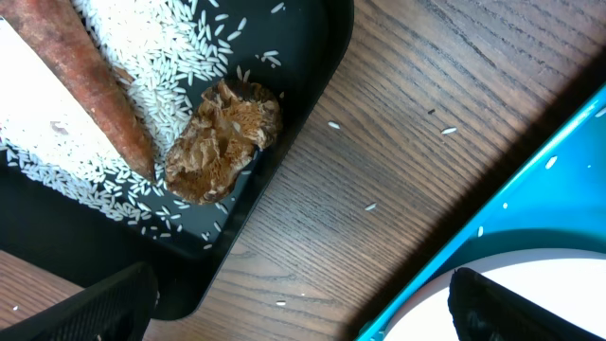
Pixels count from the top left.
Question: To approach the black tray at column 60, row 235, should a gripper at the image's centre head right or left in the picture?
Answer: left

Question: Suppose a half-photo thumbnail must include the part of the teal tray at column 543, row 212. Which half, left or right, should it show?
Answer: right

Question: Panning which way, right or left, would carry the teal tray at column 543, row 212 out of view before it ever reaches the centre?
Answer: left

